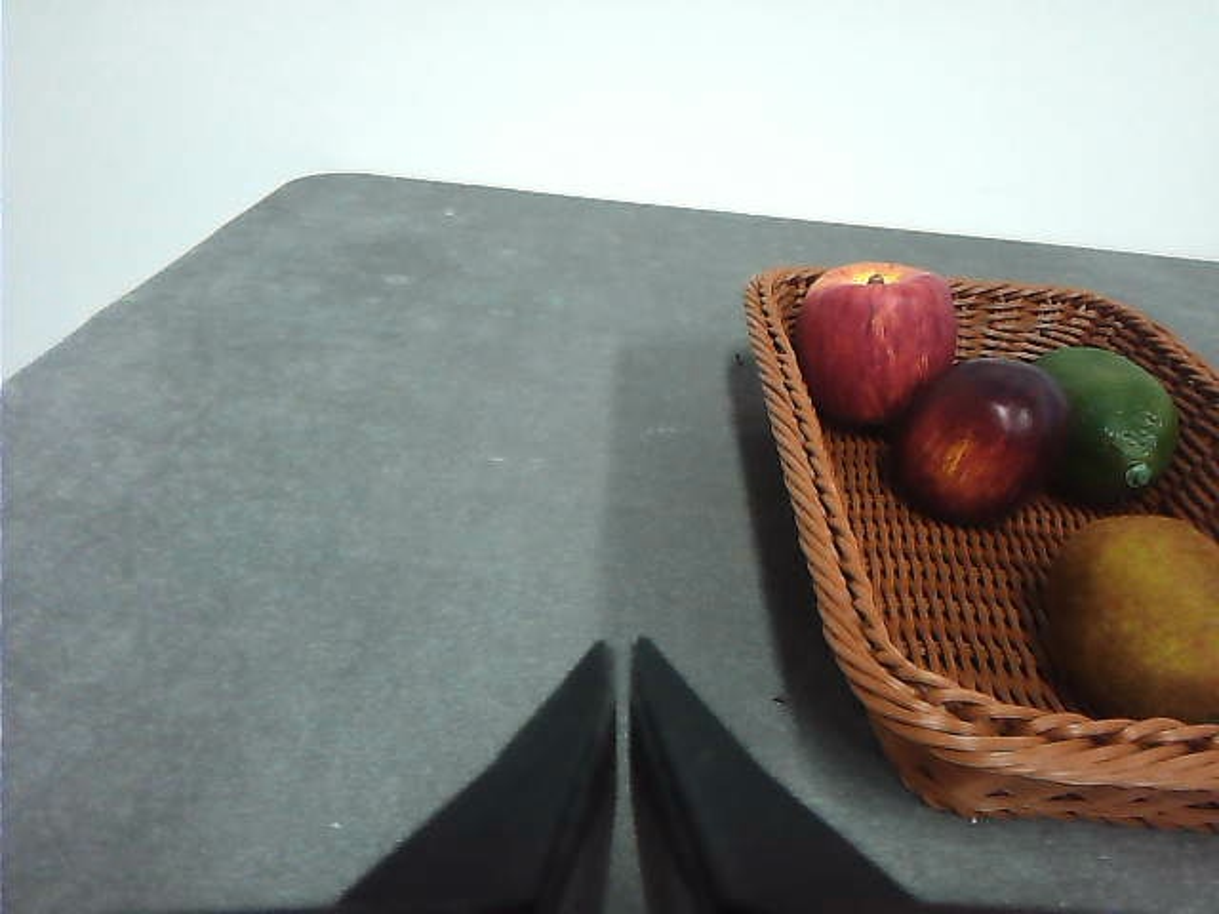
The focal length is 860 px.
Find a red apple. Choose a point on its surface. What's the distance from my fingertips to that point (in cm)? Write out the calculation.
Where the fingertips would meet: at (630, 665), depth ~ 12.3 cm
Red apple: at (879, 322), depth ~ 36.0 cm
Forward = object depth - fingertip depth = 36.0 - 12.3 = 23.7 cm
Right of the fingertips ~ 10.5 cm
Down from the fingertips ~ -8.6 cm
Total distance = sqrt(forward**2 + right**2 + down**2) = sqrt(23.7**2 + 10.5**2 + (-8.6)**2) = 27.3 cm
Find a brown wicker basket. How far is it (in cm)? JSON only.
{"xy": [928, 610], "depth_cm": 29.9}
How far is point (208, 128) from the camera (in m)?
0.67
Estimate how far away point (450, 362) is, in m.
0.44
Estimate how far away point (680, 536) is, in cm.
33.6
